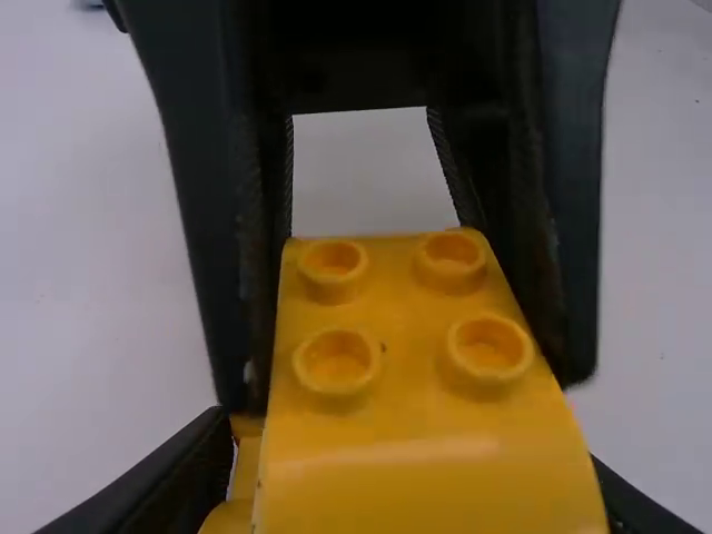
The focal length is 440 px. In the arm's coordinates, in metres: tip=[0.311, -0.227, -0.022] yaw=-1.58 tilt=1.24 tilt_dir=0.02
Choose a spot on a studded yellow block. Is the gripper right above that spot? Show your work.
Studded yellow block: at (413, 367)
Spot straight below the gripper: (367, 428)
Gap right in the picture: about 0.010 m
Gap up in the picture: about -0.015 m (as if seen from straight overhead; perspective puts the point's pixel above the landing spot)
Picture right, in the arm's axes = (cos(yaw), sin(yaw)) = (cos(-1.58), sin(-1.58)) = (-0.009, -1.000)
Picture up, in the arm's axes = (-sin(yaw), cos(yaw)) = (1.000, -0.009)
Move = gap right * picture right + gap up * picture up = 0.010 * (-0.009, -1.000) + (-0.015) * (1.000, -0.009) = (-0.015, -0.010) m
Target = tip + move = (0.311, -0.227) + (-0.015, -0.010) = (0.296, -0.237) m
Distance to move = sqrt((-0.015)^2 + (-0.010)^2) = 0.018 m
Lined up (within 0.02 m)? 0.018 < 0.02, so yes
